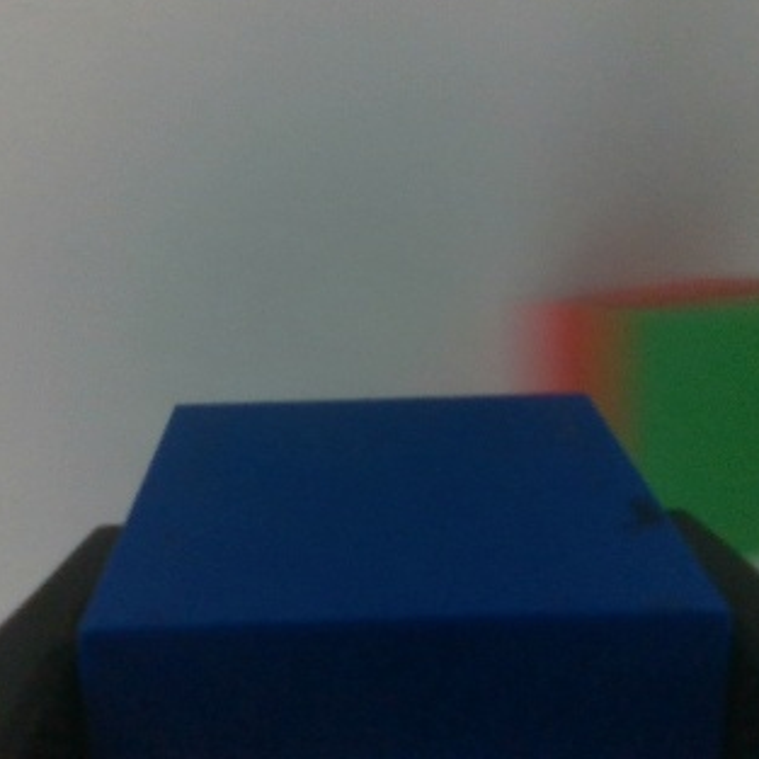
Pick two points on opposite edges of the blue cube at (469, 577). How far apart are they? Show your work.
Physical size: about 5.5 cm
Opposite edges: (103, 577), (704, 577)
Apparent size = 704 - 103 = 601 px
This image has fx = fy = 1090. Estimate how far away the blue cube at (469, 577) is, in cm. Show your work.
Depth = focal length * physical size / apparent size = 1090 * 5.5 / 601 = 10.0 cm
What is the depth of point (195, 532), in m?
0.11
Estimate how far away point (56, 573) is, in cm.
10.5
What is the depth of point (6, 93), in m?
0.28
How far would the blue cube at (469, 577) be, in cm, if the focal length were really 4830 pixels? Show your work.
Depth = focal length * physical size / apparent size = 4830 * 5.5 / 601 = 44.2 cm
